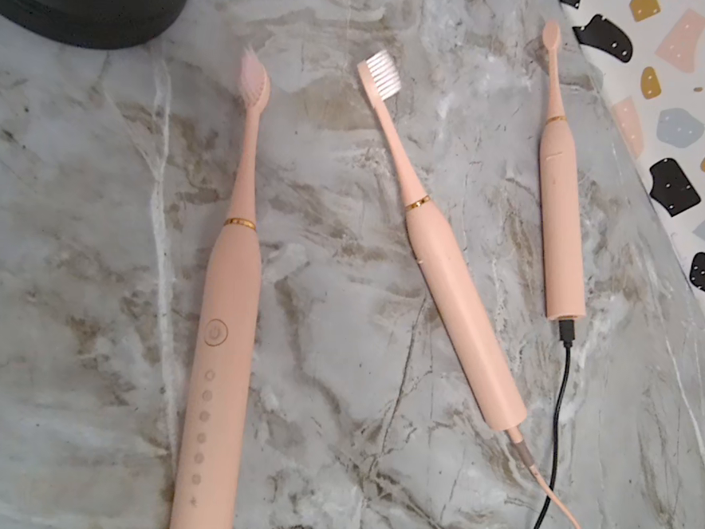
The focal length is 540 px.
Q1. The spot at pixel (388, 365) — depth, in m? Return JSON.
A1. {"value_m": 0.292}

Q2. How much larger is the depth of the spot at pixel (306, 159) than that of the spot at pixel (159, 487), in m? Return JSON.
A2. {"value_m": 0.080}

Q3. distance camera the spot at pixel (232, 469)
[m] Return JSON.
A3. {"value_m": 0.203}

Q4. What's the range from the camera to the spot at pixel (553, 341), in m? Return JSON.
A4. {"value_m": 0.395}

Q5. Estimate the distance between the camera and the spot at pixel (271, 182). [m] Return JSON.
A5. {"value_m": 0.267}

Q6. Give me the depth of the spot at pixel (529, 493). [m] Return JSON.
A6. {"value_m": 0.347}

Q7. What's the as-the-crow-flies distance from the spot at pixel (388, 365) to the spot at pixel (553, 341), in m? Return JSON.
A7. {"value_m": 0.161}

